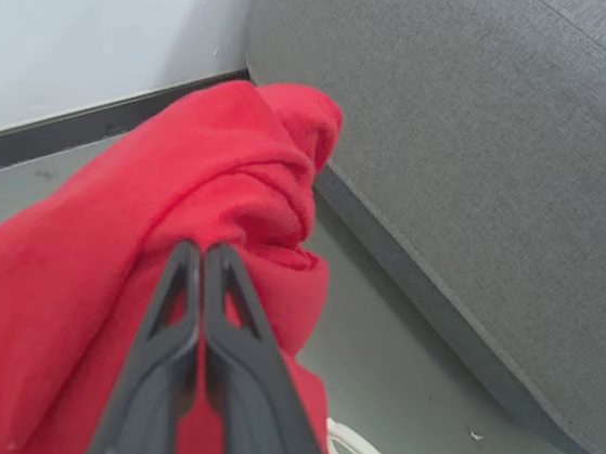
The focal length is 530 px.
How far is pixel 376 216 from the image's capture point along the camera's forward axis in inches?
20.27

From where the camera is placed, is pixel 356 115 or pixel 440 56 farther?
pixel 356 115

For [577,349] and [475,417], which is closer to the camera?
[577,349]

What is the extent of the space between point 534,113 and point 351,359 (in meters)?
0.297

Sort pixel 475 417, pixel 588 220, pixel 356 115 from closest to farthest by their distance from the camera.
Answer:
pixel 588 220, pixel 356 115, pixel 475 417

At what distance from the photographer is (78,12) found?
482mm

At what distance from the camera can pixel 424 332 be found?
24.22 inches

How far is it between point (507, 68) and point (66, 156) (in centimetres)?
46.7

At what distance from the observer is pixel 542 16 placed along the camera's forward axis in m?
0.388

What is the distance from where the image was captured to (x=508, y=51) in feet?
1.297

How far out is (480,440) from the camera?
1.840ft

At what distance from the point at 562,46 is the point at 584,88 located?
3.3 centimetres

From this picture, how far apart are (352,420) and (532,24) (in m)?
0.369

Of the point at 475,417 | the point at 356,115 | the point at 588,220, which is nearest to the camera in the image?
the point at 588,220

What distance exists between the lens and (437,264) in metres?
0.483

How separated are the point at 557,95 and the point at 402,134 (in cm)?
11.9

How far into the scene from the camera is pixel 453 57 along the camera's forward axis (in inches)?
16.45

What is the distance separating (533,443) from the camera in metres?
0.577

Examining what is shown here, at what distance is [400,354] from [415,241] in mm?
158

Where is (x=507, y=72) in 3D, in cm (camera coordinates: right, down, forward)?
(14.0, -10.8, 39.7)

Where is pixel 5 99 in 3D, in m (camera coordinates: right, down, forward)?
(-0.305, -0.135, 0.499)

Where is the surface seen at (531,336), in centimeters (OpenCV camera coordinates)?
(17.4, 8.5, 43.7)
